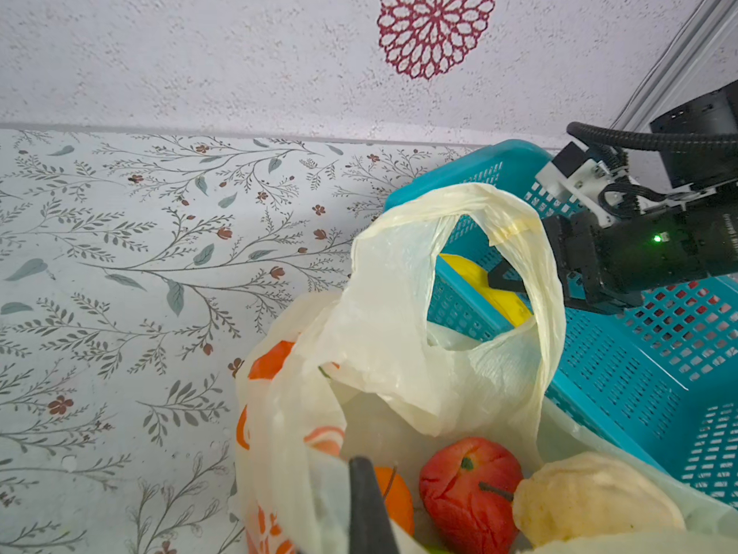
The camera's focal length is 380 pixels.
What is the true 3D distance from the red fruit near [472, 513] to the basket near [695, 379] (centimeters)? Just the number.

33.8

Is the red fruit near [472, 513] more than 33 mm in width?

Yes.

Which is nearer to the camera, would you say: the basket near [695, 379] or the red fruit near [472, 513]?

red fruit

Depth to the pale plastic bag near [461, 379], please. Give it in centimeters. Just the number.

26.3

